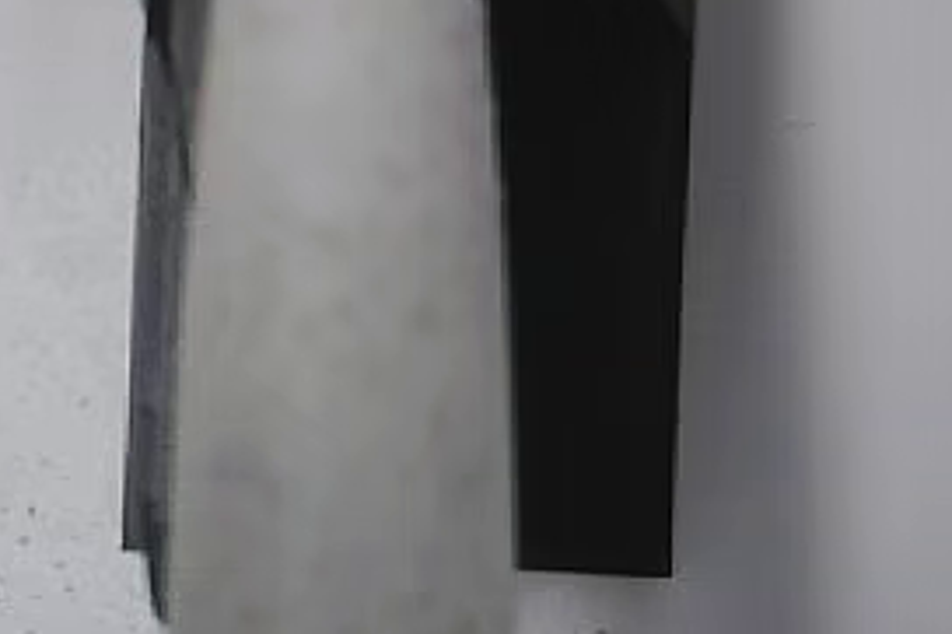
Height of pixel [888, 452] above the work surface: 0.0 centimeters
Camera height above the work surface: 24.6 centimeters
